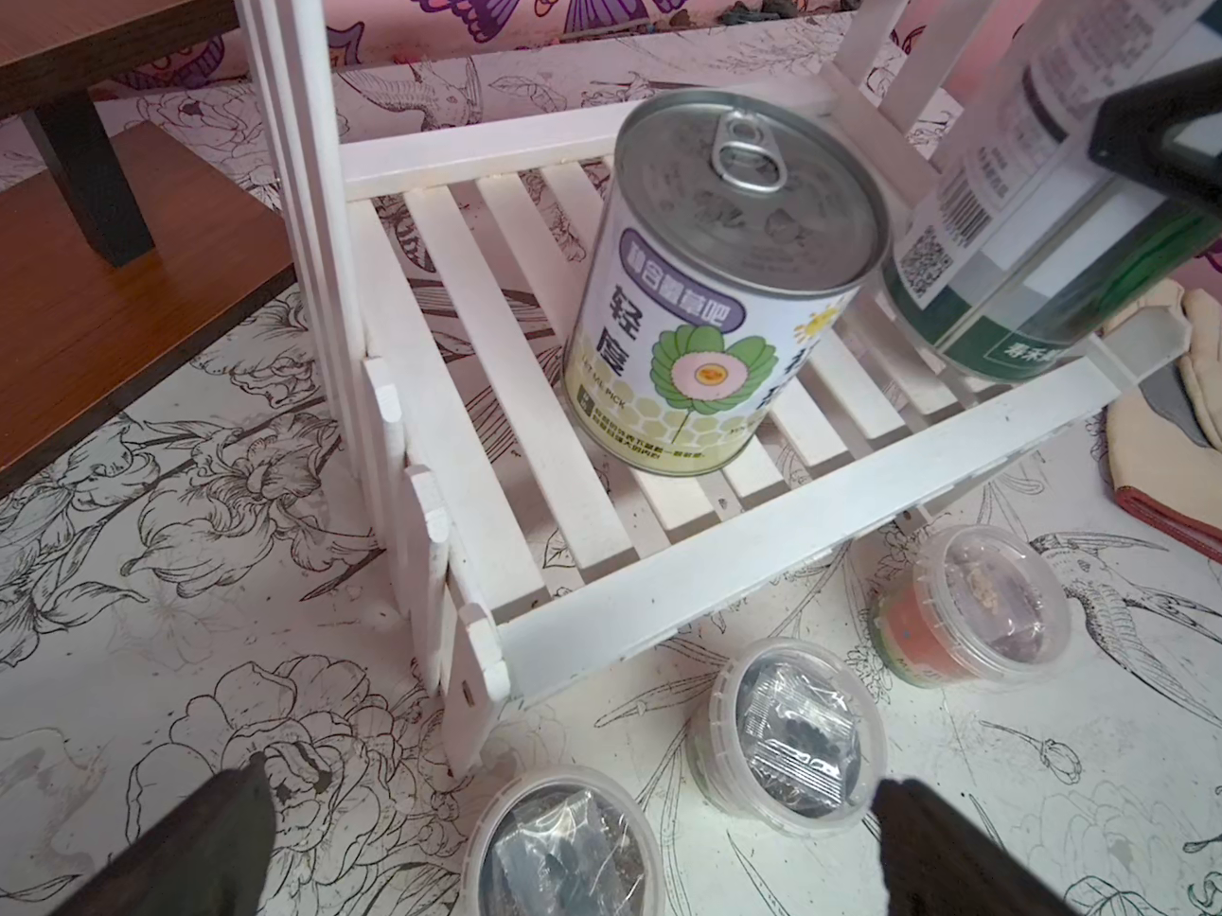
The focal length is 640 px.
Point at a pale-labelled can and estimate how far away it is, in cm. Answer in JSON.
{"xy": [716, 288], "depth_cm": 14.9}
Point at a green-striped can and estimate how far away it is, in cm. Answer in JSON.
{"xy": [1070, 140], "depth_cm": 17.6}
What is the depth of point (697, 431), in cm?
19.1
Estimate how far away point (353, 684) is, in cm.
28.8
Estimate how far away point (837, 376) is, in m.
0.247
